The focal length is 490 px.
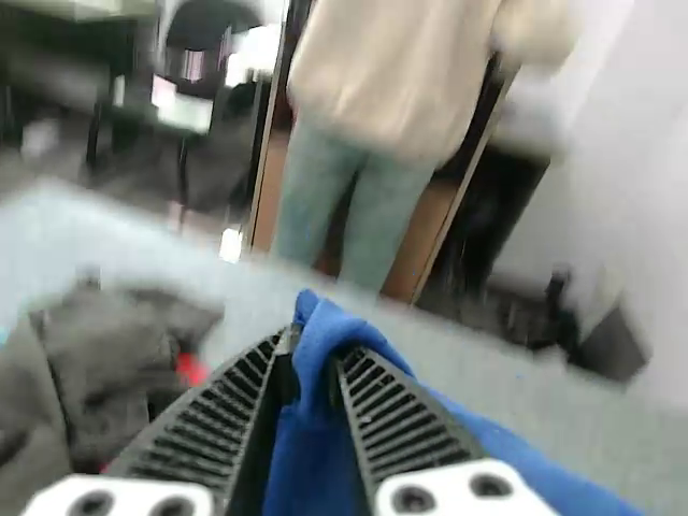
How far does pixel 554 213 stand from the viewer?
1808 mm

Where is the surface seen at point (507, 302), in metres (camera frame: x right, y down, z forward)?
(0.675, 0.192, 1.899)

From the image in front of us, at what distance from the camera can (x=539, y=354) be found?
163.4 cm

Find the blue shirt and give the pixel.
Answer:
(324, 453)

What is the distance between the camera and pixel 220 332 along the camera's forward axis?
0.507 metres

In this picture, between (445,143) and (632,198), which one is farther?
(632,198)

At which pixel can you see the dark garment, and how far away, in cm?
(109,344), 38.0 cm

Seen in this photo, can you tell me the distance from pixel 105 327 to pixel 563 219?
1738mm

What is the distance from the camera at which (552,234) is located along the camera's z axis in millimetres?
1830

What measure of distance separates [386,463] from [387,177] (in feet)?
3.183

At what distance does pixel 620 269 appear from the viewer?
1.512m

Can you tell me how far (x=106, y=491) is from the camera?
70 millimetres

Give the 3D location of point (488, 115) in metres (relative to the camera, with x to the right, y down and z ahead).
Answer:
(0.360, -0.319, 1.140)

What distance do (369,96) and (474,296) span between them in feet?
3.900

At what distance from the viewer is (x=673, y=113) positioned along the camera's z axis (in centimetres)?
145.1

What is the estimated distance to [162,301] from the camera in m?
0.518

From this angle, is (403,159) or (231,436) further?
(403,159)

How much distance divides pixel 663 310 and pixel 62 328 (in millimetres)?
1373

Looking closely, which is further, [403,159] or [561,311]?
[561,311]
